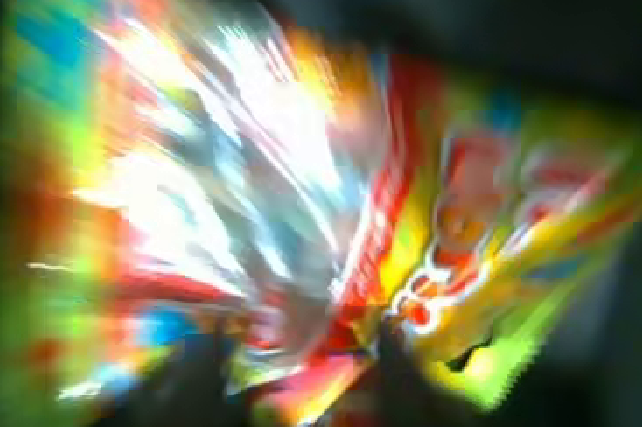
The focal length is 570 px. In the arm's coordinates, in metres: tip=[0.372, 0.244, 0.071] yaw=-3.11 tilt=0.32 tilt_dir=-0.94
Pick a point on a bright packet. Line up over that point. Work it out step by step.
Bright packet: at (315, 181)
Going straight down, the gripper lands at: (332, 243)
Offset right in the image ≈ -0.004 m
Offset up in the image ≈ 0.016 m
Image right, in the arm's axes = (cos(yaw), sin(yaw)) = (cos(-3.11), sin(-3.11)) = (-1.000, -0.032)
Image up, in the arm's axes = (-sin(yaw), cos(yaw)) = (0.032, -1.000)
Move = offset right · image right + offset up · image up = -0.004 · (-1.000, -0.032) + 0.016 · (0.032, -1.000) = (0.005, -0.016) m
Target = tip + move = (0.372, 0.244) + (0.005, -0.016) = (0.377, 0.228) m
Length of the move = √(0.005² + (-0.016)²) = 0.017 m
Lined up before moving (within 0.02 m)? 0.017 < 0.02, so yes
